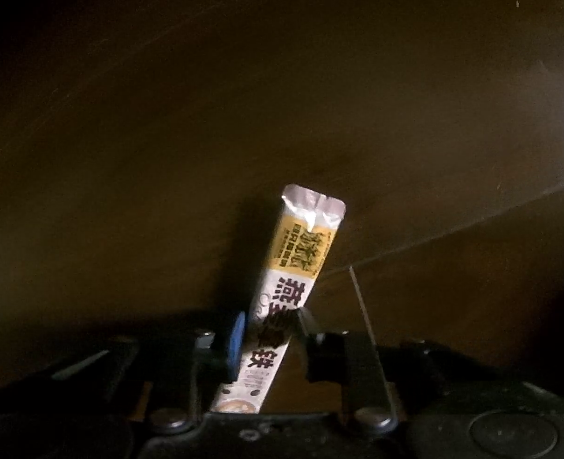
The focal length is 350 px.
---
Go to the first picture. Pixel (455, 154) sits 0.142 m from the camera.
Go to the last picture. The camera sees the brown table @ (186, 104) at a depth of 0.151 m.
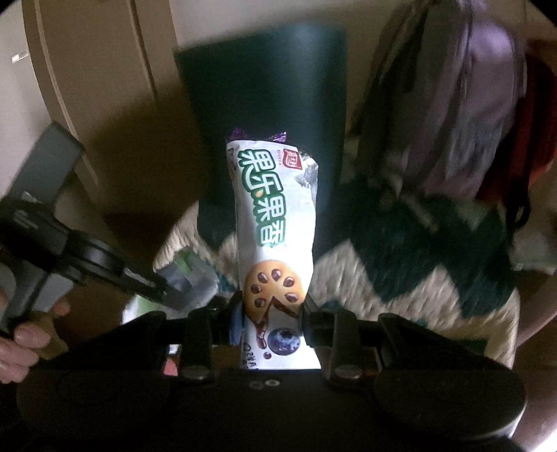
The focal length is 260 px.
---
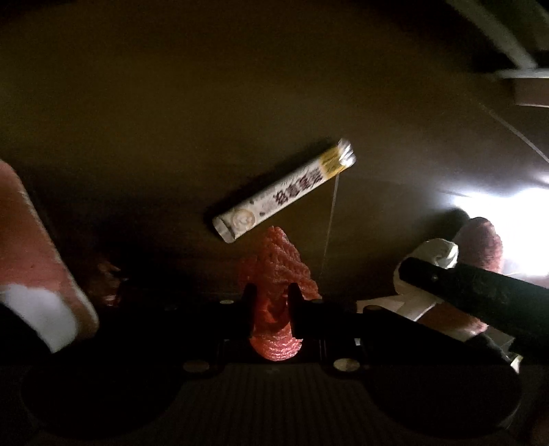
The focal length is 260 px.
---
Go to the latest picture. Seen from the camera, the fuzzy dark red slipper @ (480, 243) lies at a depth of 0.257 m.
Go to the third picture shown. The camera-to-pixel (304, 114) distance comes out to 0.234 m.
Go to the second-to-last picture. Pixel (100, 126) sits 0.770 m from the camera.
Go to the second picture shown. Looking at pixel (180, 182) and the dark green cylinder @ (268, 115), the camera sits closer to the dark green cylinder @ (268, 115).
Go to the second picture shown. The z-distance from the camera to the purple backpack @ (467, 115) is 0.262 m.
